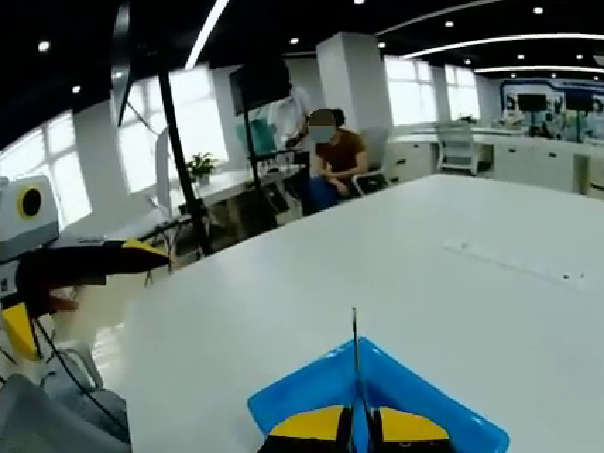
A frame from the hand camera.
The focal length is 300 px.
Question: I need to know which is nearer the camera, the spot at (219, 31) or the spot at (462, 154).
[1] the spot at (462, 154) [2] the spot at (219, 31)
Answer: [1] the spot at (462, 154)

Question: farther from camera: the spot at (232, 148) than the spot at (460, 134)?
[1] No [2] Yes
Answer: [2] Yes

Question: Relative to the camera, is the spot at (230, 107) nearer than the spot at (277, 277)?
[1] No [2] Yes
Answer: [1] No

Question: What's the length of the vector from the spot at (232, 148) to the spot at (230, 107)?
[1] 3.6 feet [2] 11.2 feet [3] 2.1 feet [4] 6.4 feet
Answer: [3] 2.1 feet

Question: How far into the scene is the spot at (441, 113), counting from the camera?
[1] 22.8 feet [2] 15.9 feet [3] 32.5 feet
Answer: [2] 15.9 feet

